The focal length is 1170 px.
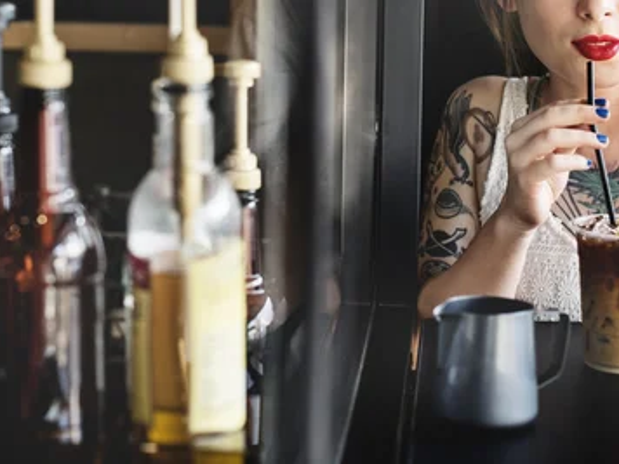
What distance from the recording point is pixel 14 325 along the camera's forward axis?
17.5 inches

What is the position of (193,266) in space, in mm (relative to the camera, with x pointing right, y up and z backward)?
(-52, -16, -531)

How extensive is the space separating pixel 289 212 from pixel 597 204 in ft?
3.87

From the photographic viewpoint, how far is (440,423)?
1126 mm

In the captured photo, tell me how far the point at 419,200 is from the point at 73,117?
1.69 meters

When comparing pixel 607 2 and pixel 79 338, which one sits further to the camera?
pixel 607 2

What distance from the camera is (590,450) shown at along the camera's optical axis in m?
1.07

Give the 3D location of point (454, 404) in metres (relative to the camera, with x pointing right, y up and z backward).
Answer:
(0.14, -0.16, -1.11)

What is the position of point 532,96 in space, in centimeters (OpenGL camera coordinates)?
(38, 23, -197)

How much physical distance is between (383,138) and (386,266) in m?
0.24

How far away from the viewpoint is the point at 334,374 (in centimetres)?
110

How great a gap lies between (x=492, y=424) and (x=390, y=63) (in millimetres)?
1017

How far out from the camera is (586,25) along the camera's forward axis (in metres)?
1.75

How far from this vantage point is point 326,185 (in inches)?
38.4

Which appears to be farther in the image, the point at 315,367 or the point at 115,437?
the point at 315,367

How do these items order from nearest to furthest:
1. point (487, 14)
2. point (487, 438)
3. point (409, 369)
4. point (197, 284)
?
point (197, 284), point (487, 438), point (409, 369), point (487, 14)

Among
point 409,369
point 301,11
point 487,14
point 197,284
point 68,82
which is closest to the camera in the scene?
point 68,82

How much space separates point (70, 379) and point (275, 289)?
0.30 metres

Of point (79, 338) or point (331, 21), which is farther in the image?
point (331, 21)

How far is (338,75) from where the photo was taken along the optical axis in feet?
3.60

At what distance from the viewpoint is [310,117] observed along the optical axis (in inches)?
33.5

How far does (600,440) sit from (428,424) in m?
0.16

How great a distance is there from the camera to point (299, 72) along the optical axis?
0.79m
